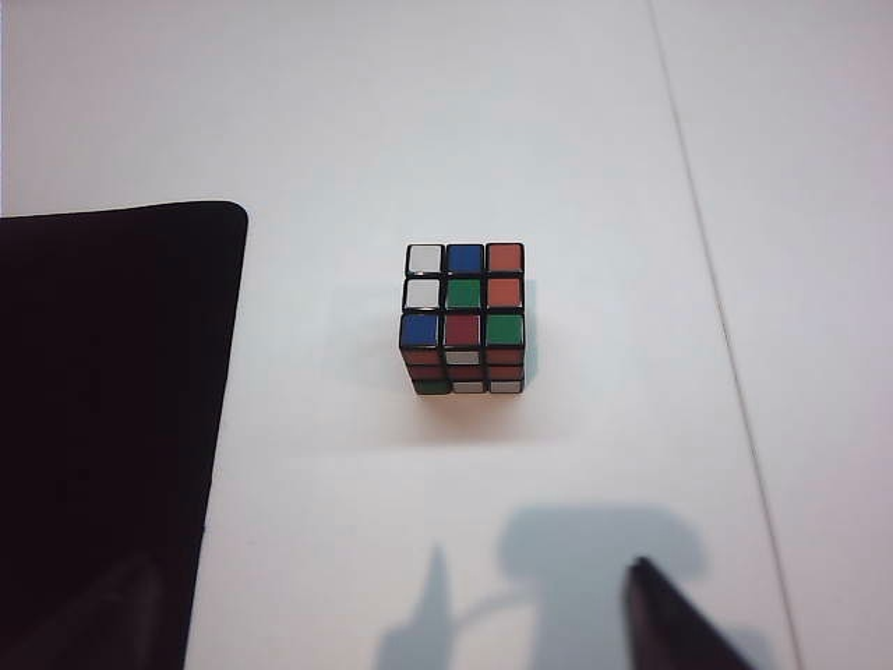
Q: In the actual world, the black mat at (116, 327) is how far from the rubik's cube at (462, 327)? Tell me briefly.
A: It comes to 0.212 metres.
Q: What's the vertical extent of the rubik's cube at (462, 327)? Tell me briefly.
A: It's 0.061 metres tall.
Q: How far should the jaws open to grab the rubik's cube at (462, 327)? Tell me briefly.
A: Around 0.055 metres across.
